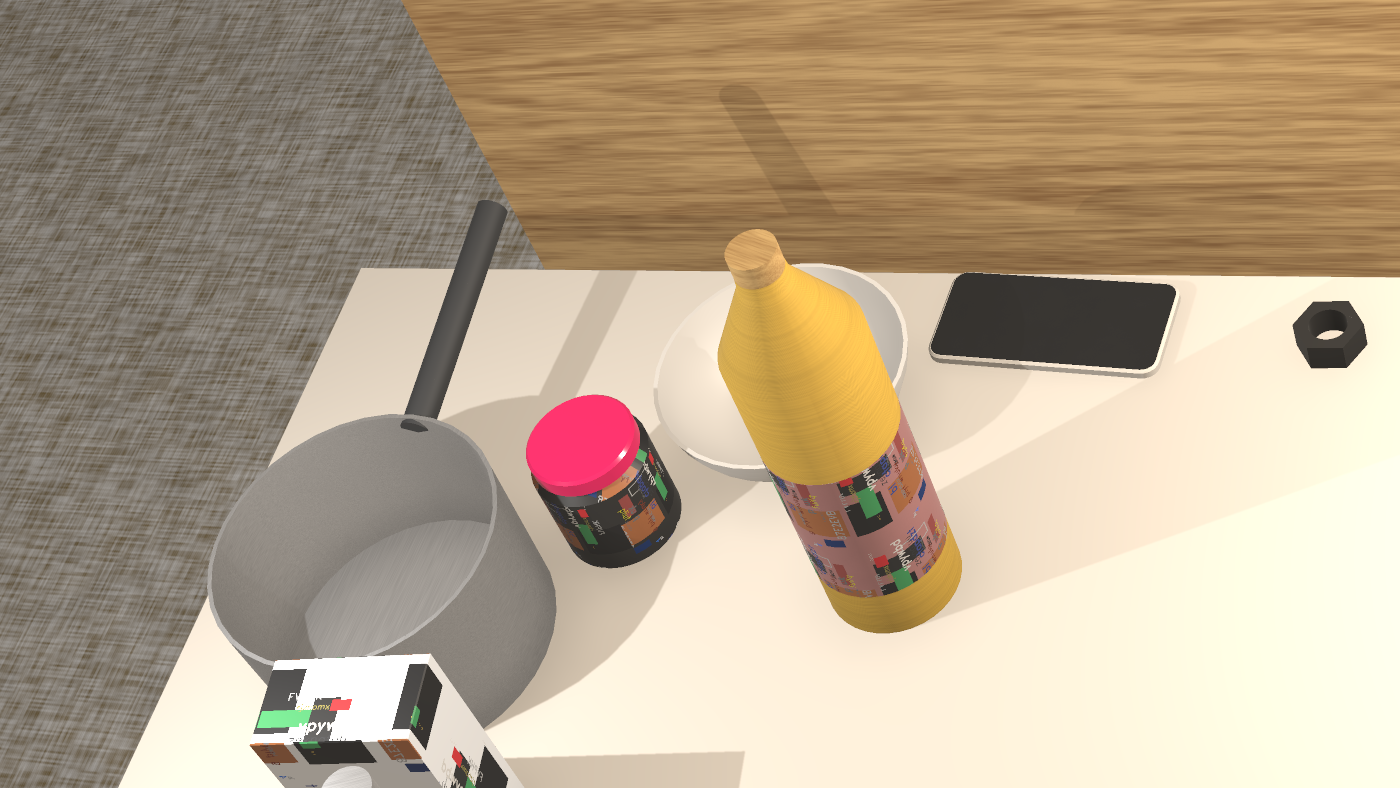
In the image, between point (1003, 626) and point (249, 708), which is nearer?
point (1003, 626)

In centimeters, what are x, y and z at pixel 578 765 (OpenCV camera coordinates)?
(-7.6, 23.3, 158.0)

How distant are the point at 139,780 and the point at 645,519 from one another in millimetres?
385

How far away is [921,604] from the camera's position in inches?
61.19

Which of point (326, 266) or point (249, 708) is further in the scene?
point (326, 266)

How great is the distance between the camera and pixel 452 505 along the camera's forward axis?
172.6cm

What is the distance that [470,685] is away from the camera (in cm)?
159.2

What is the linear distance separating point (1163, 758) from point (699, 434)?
1.319ft

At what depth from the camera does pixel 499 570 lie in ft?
5.182

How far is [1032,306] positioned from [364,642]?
1.649 ft

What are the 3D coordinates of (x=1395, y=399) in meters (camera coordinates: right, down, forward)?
(0.431, 0.003, 1.562)

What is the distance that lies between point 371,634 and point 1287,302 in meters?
0.645

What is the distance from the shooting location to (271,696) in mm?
1470

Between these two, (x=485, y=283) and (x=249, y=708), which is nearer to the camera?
(x=249, y=708)

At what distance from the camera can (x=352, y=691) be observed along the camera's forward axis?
1.453 metres

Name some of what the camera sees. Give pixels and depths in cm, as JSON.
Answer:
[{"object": "pot", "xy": [392, 537], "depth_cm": 174.8}, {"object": "phone", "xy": [1056, 324], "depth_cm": 167.6}]

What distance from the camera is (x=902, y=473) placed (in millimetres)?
1481

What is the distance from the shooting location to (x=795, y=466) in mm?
1450
